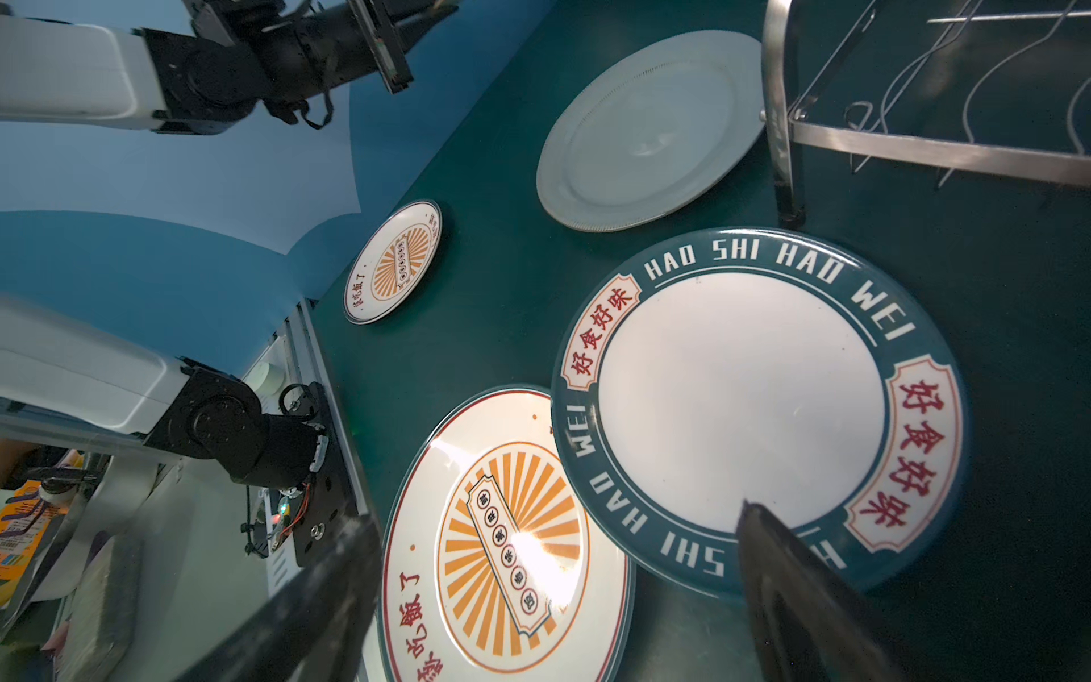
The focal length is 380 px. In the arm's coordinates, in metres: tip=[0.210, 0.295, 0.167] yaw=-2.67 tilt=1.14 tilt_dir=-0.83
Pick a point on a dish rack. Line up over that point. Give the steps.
Dish rack: pixel (865, 138)
Going straight down, the gripper lands at: (671, 557)
Error right in the picture ≈ 0.130 m
Error up in the picture ≈ 0.145 m
Picture right, in the arm's axes = (cos(yaw), sin(yaw)) = (cos(-2.67), sin(-2.67)) = (-0.891, -0.454)
Picture up, in the arm's axes = (-sin(yaw), cos(yaw)) = (0.454, -0.891)
Move = error right · picture right + error up · picture up = 0.130 · (-0.891, -0.454) + 0.145 · (0.454, -0.891) = (-0.050, -0.188) m
Goal = tip + move = (0.210, 0.295) + (-0.050, -0.188) = (0.160, 0.107) m
Length of the move = √((-0.050)² + (-0.188)²) = 0.195 m
Lined up to begin with (within 0.02 m)? 0.195 ≥ 0.02, so no
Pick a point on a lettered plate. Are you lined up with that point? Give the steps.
Lettered plate: pixel (756, 375)
Going straight down, the gripper lands at: (671, 557)
Error right in the picture ≈ 0.058 m
Error up in the picture ≈ 0.084 m
Picture right, in the arm's axes = (cos(yaw), sin(yaw)) = (cos(-2.67), sin(-2.67)) = (-0.891, -0.454)
Picture up, in the arm's axes = (-sin(yaw), cos(yaw)) = (0.454, -0.891)
Move = error right · picture right + error up · picture up = 0.058 · (-0.891, -0.454) + 0.084 · (0.454, -0.891) = (-0.014, -0.101) m
Goal = tip + move = (0.210, 0.295) + (-0.014, -0.101) = (0.196, 0.194) m
Length of the move = √((-0.014)² + (-0.101)²) = 0.102 m
Lined up (within 0.02 m)? 0.102 ≥ 0.02, so no
